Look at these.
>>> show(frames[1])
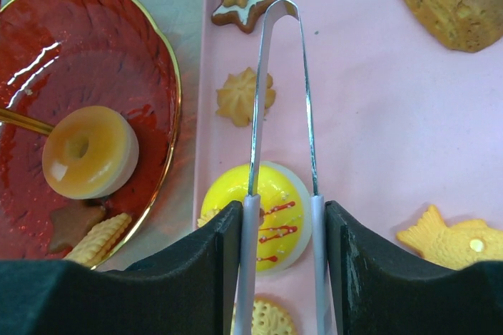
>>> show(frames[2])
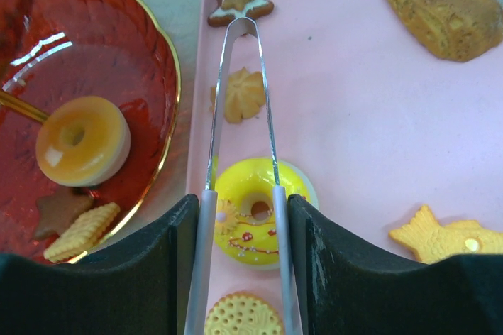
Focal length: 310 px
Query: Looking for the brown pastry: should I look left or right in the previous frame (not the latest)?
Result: right
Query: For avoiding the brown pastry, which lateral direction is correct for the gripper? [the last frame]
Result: left
